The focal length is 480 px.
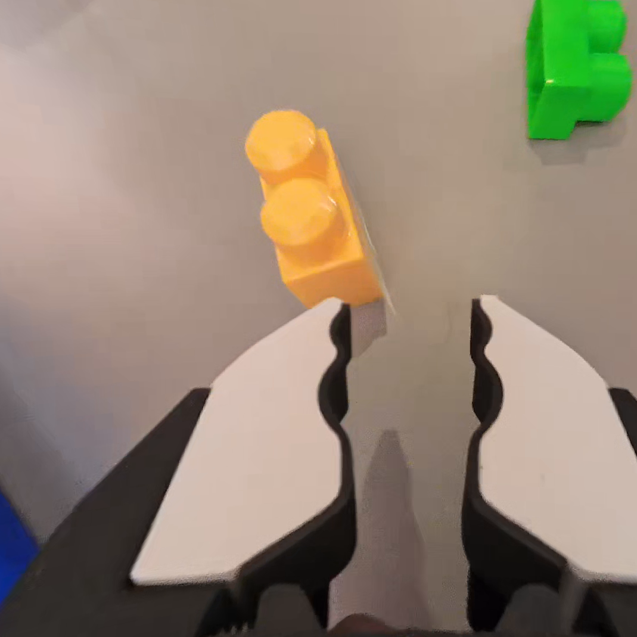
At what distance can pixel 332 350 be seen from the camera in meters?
0.104

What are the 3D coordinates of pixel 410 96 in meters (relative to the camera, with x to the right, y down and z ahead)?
(0.050, -0.113, 0.245)

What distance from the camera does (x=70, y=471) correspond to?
0.229 metres

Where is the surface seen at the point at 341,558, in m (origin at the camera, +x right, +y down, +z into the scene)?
(0.005, 0.038, 0.074)

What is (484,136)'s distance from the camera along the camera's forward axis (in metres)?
0.223

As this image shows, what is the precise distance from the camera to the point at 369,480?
185 millimetres

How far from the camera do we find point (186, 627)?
5.9 centimetres

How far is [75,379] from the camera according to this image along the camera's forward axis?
0.245m

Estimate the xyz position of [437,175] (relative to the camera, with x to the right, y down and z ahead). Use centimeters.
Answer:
(5.9, -6.8, 22.3)

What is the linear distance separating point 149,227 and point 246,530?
8.67 inches

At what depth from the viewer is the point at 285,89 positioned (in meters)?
0.271

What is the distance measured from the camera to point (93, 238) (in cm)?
27.3

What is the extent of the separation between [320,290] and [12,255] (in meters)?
0.180

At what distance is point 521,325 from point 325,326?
0.045 m

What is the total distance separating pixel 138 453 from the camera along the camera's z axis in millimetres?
86
